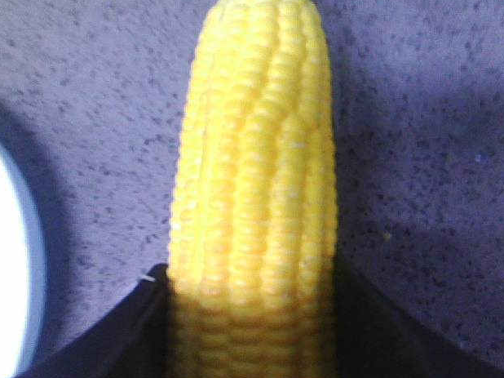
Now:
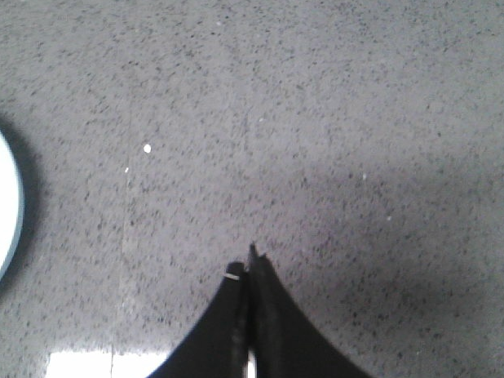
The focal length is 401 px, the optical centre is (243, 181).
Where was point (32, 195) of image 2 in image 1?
[57, 264]
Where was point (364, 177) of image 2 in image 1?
out of view
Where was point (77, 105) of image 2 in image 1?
[130, 112]
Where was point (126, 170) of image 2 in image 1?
hidden
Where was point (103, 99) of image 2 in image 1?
[172, 102]
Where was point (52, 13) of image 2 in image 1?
out of view
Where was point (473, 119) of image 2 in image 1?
out of view
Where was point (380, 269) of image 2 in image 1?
out of view
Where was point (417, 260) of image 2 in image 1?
out of view
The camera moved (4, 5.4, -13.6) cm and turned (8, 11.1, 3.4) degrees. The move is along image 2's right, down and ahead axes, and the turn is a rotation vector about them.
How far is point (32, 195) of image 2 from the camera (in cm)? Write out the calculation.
Match in image 1: (57, 264)
Lens distortion: small
With the camera's turn undone = (57, 264) rotated by (-8, -11.1, -3.4) degrees = (-52, 355)
Disparity in y = 355 - 195 = 160 px
Pixels from centre = 355 - 181 = 174 px
Depth = (focal length × move down - pixels from centre × move ahead) / disparity = (401 × 5.4 - 174 × (-13.6)) / 160 = (2165.4 - (-2366.4)) / 160 = 4531.8 / 160 = 28.3 cm
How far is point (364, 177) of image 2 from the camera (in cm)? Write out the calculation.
Match in image 1: out of view, so can't triangulate
Estimated depth ≈ 27.2 cm
